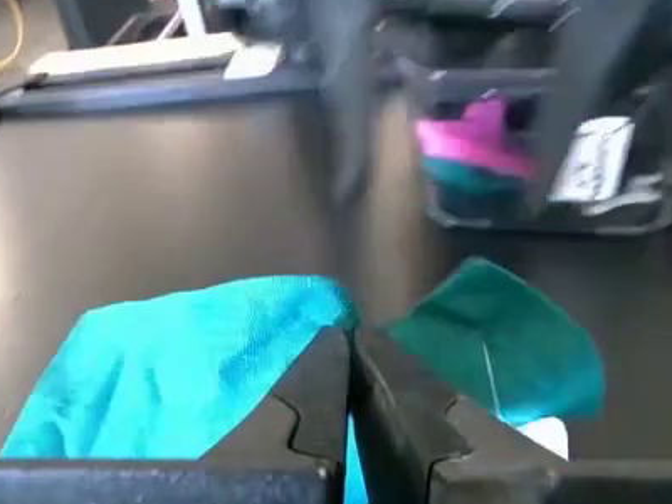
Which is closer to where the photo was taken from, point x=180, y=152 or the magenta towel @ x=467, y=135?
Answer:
Looks like the magenta towel @ x=467, y=135.
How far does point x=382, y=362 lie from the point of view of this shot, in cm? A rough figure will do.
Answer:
9 cm or so.
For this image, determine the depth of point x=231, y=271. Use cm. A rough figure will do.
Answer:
It's 35 cm away.
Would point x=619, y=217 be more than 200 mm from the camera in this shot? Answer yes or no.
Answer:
yes
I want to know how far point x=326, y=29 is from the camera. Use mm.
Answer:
154 mm from the camera.
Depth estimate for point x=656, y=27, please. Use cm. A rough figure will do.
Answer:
About 15 cm.
